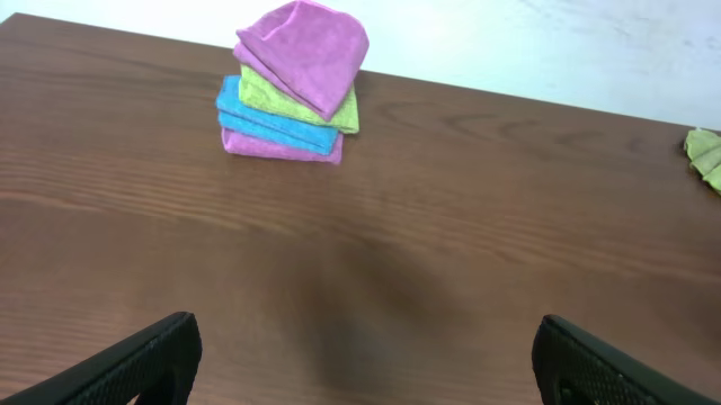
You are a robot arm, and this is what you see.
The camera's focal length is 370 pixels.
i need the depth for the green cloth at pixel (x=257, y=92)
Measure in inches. Roughly 16.8 inches.
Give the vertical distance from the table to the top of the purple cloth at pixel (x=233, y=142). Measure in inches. Roughly 1.3 inches.
